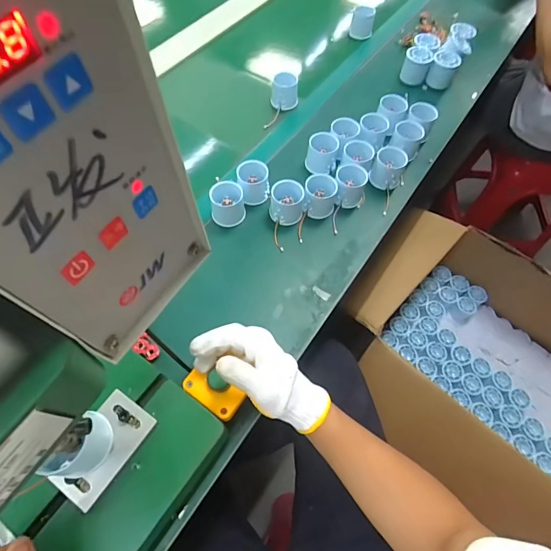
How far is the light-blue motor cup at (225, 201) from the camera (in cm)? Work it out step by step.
Edge pixels: (227, 180), (227, 228)
Physical span ≈ 7.7 cm
Span in the image = 228 − 180 = 48 px
Focal length ≈ 370 px
Distance from the camera = focal length × physical span / span in the image = 370 × 7.7 / 48 = 59.4 cm
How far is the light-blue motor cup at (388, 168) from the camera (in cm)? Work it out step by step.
Edge pixels: (395, 147), (381, 190)
Physical span ≈ 7.9 cm
Span in the image = √((395 − 381)² + (190 − 147)²) = 45 px
Distance from the camera = focal length × physical span / span in the image = 370 × 7.9 / 45 = 65.0 cm
